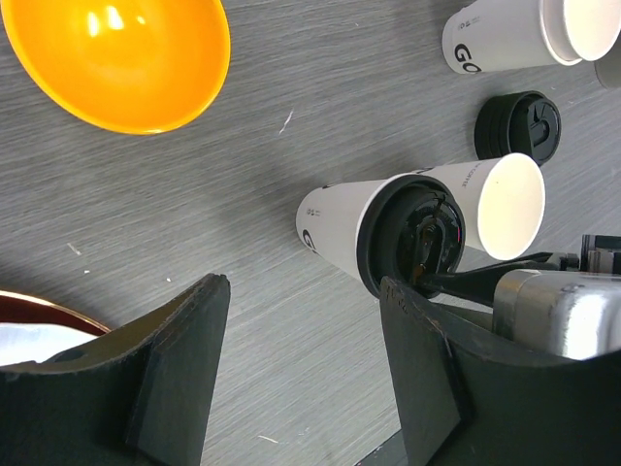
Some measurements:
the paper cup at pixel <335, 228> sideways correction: Right by 2 cm.
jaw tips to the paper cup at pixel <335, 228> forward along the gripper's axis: 9 cm.
